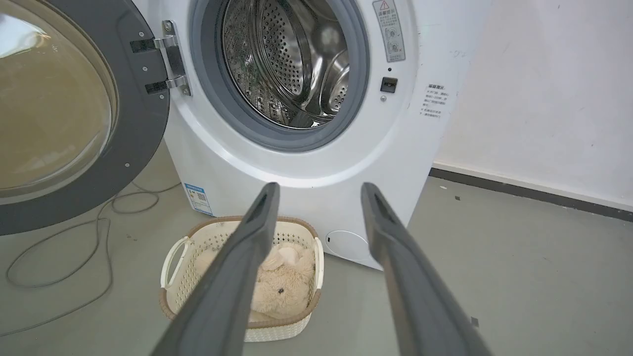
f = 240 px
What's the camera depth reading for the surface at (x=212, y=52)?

47.6 cm

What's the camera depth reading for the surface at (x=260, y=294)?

46.6 cm

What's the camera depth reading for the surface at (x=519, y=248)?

72.0 cm

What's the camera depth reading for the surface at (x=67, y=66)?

32.9 cm

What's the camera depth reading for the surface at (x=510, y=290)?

61.3 cm

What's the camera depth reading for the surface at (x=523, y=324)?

54.4 cm

